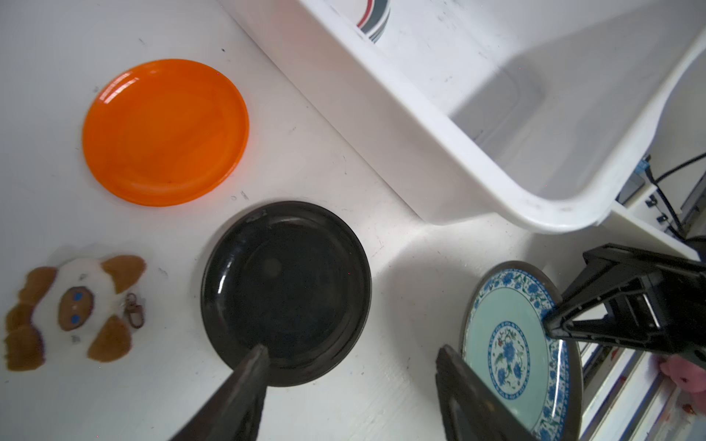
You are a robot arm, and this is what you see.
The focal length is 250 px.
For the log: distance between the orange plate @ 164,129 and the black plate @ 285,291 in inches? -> Just about 7.8 inches.
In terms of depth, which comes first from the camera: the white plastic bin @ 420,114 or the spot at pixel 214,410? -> The spot at pixel 214,410, it seems.
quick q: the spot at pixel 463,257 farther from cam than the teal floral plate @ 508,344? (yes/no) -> yes
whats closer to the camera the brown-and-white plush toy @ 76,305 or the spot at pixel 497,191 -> The spot at pixel 497,191 is the nearer one.
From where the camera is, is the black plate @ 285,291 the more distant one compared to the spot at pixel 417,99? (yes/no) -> yes
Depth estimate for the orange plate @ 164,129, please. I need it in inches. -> Roughly 10.1 inches.
